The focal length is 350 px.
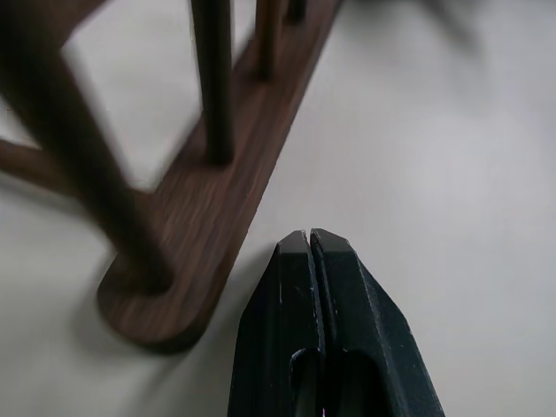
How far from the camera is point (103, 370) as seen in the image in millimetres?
84

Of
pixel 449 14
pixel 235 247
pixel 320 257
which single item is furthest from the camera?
pixel 449 14

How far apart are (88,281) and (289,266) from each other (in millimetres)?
58

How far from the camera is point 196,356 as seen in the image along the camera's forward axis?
0.088 metres

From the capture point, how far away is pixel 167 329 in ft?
0.269

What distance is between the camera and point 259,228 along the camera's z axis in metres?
0.110

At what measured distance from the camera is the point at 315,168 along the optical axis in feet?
0.411

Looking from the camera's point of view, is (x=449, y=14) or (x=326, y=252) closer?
(x=326, y=252)

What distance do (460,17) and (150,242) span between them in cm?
21.0

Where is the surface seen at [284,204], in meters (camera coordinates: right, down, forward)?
(0.002, -0.001, 0.116)

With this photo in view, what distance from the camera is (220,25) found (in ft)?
0.221

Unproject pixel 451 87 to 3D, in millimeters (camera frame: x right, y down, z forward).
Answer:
(79, -56, 160)

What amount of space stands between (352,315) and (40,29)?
0.062 meters

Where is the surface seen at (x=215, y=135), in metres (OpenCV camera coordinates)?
(-0.016, -0.019, 0.092)

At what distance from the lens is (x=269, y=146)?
110mm

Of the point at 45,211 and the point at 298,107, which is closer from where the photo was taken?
the point at 45,211

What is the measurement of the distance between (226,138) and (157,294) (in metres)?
0.043

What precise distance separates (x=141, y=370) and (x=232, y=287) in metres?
0.030

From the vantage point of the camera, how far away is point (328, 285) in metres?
0.067

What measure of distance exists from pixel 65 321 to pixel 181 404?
3.7 centimetres

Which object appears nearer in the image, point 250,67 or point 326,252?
point 326,252

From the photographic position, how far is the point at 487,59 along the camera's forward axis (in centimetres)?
17.4

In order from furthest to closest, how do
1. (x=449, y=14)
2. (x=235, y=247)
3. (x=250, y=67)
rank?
(x=449, y=14)
(x=250, y=67)
(x=235, y=247)
